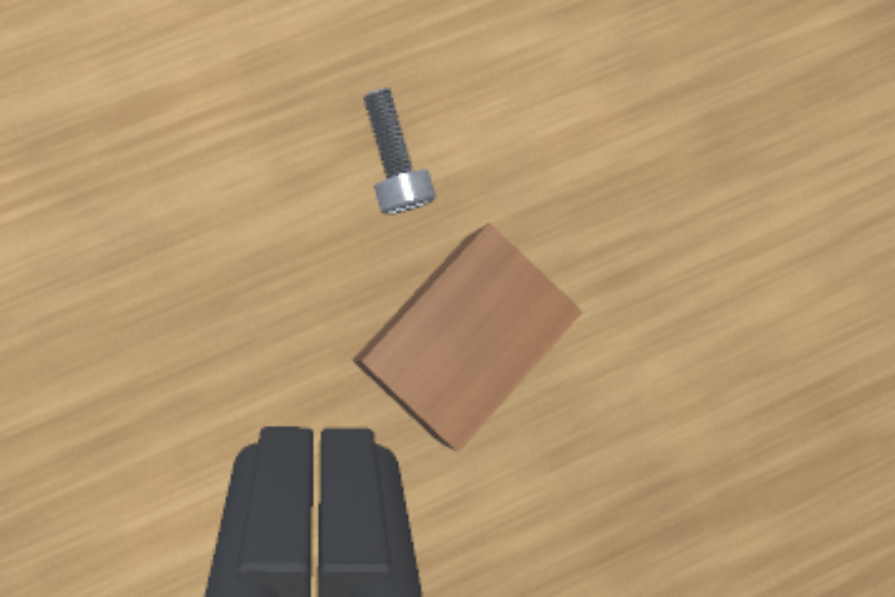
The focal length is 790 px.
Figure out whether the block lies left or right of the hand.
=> Right.
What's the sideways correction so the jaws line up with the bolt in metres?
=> 0.020 meters to the right.
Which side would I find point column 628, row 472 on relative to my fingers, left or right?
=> Right.
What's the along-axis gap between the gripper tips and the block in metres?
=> 0.087 meters.
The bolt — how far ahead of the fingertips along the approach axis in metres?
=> 0.115 meters.
